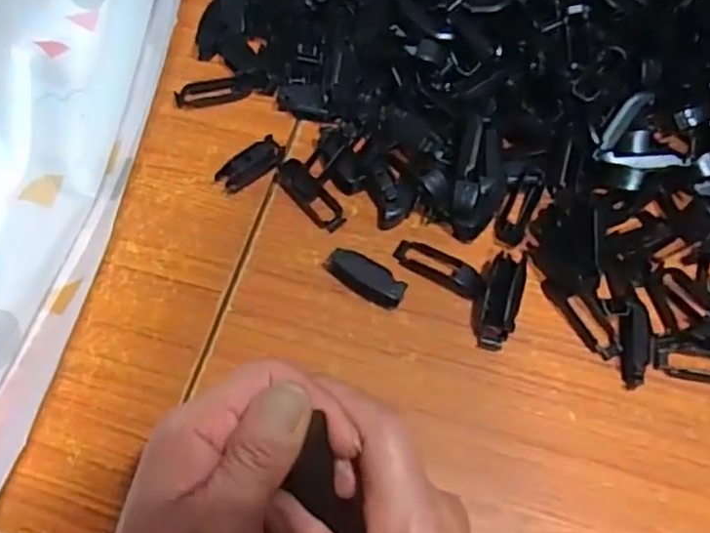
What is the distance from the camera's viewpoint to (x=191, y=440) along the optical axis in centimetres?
23.3

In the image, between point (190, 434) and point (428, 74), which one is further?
point (428, 74)

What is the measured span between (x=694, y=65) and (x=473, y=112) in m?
0.172

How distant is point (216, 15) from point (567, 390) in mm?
356

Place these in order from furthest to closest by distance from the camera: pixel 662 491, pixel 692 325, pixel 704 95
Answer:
1. pixel 704 95
2. pixel 692 325
3. pixel 662 491

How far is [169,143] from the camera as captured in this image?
1.451ft

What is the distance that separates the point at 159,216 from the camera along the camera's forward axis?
41.1 cm

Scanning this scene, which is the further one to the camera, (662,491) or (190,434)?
(662,491)

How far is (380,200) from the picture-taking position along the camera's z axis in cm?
41.6

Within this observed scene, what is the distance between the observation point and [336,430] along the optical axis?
0.242 meters

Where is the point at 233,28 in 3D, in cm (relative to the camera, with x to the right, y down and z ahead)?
(-9.1, -17.8, 47.6)

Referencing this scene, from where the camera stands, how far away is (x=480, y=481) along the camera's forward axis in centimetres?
35.1

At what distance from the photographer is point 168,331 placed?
1.228 feet

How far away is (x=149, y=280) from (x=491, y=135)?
232mm

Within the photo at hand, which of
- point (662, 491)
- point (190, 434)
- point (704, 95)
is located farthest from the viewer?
point (704, 95)

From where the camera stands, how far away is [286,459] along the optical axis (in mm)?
229

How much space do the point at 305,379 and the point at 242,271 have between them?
0.519 feet

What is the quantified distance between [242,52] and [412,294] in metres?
0.222

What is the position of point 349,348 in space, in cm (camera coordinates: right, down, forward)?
(-0.4, 4.8, 38.0)

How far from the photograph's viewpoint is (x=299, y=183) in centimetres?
42.2

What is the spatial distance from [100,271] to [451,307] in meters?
0.213

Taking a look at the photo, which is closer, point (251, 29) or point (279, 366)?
point (279, 366)

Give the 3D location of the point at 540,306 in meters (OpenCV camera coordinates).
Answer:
(0.111, 0.024, 0.399)
